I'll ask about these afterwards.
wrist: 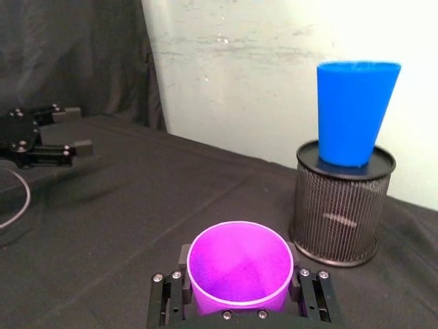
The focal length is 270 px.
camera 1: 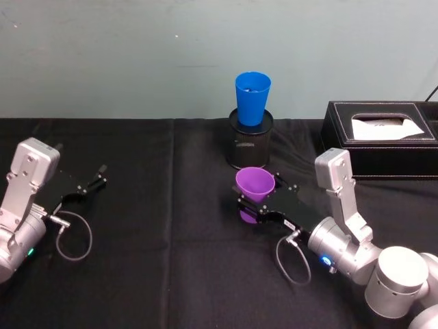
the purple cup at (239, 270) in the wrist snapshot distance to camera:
16.6 cm
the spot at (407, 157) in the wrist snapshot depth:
58.8 cm
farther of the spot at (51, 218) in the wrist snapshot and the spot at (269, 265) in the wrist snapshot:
the spot at (51, 218) in the wrist snapshot
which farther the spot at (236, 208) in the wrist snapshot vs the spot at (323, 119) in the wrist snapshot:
the spot at (236, 208) in the wrist snapshot
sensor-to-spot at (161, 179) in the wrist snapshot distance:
42.9 cm
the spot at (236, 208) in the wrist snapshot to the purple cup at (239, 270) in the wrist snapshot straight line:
18.3 cm
